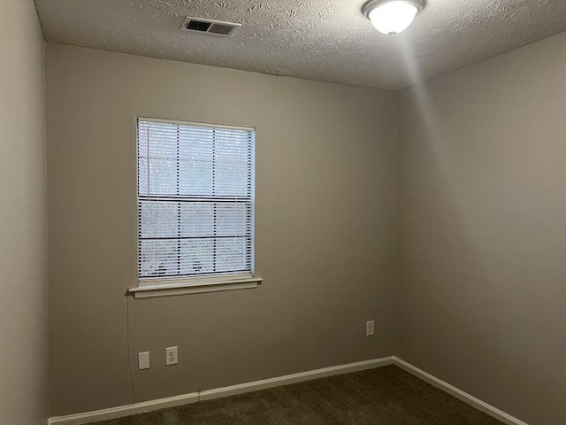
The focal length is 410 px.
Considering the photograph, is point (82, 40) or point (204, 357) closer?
point (82, 40)

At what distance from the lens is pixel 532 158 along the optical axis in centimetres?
259

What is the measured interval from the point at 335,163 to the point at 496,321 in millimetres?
1689

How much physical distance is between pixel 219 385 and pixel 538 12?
10.3 feet

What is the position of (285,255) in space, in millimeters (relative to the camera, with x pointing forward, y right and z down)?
(3322, 18, 346)

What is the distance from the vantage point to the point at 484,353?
2924 millimetres

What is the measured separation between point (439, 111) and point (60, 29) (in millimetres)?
2710

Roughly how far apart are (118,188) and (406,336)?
2.69 m

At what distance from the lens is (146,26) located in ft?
7.70

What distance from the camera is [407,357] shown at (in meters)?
3.65

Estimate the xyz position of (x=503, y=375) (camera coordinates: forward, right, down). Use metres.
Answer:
(2.79, 1.49, 1.11)

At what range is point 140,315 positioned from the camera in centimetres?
289

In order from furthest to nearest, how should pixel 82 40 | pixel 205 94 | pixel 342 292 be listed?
pixel 342 292, pixel 205 94, pixel 82 40

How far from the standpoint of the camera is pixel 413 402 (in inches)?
120

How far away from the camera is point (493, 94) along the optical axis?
9.29 feet

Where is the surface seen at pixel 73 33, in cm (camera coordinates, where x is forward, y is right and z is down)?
(246, -125, -107)

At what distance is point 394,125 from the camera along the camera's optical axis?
3734mm

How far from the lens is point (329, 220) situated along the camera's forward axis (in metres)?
3.49

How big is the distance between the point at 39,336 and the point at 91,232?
717 millimetres

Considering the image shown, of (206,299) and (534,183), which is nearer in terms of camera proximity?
(534,183)

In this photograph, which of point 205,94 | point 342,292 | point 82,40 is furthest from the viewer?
point 342,292

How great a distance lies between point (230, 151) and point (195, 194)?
42cm

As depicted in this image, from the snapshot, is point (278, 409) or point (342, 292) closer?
point (278, 409)
